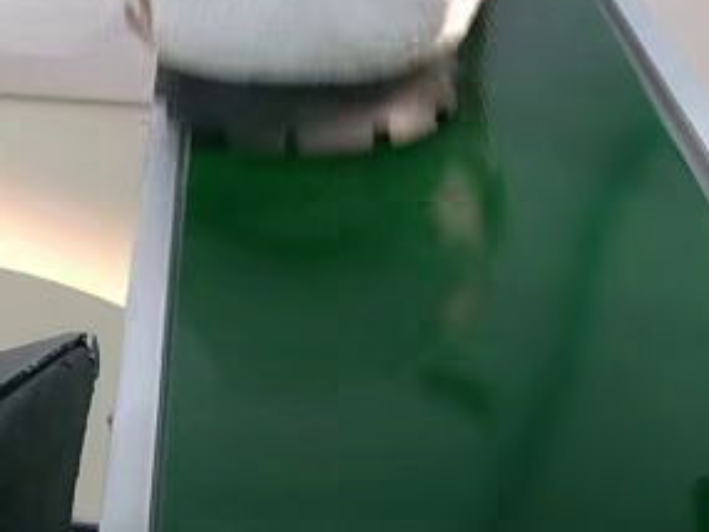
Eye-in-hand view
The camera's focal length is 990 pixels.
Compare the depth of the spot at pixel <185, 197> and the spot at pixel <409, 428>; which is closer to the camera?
the spot at pixel <409, 428>

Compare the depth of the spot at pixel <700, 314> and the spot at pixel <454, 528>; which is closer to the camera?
the spot at pixel <454, 528>

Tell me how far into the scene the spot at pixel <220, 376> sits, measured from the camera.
11.8 cm

